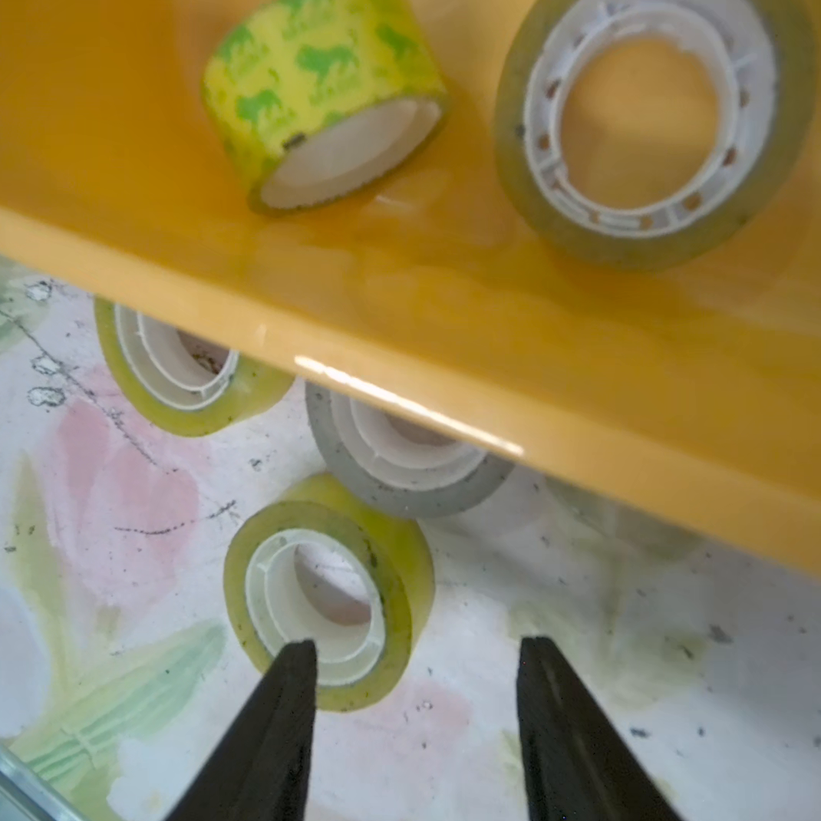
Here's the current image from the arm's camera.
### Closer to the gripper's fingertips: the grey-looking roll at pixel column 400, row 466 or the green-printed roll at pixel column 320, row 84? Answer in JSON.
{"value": "grey-looking roll"}

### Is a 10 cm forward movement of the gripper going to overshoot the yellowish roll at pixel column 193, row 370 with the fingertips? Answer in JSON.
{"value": true}

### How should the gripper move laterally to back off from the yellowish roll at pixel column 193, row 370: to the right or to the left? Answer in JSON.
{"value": "right"}

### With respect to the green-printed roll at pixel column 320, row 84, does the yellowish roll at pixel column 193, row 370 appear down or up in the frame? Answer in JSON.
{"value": "down"}

